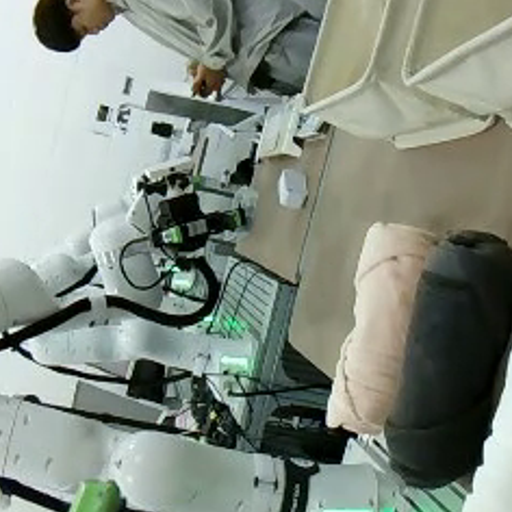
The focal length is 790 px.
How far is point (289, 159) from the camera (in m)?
2.488
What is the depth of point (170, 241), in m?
1.212
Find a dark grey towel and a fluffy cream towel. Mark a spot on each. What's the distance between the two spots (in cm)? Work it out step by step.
Dark grey towel: pixel (471, 283), depth ≈ 60.0 cm
Fluffy cream towel: pixel (398, 250), depth ≈ 76.6 cm
Gap in the image plane ≈ 5.9 cm
Depth gap = 76.6 - 60.0 = 16.6 cm
Distance = √(gap in the image plane² + depth gap²) = √(5.9² + 16.6²) = 17.6 cm
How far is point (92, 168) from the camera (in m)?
4.875
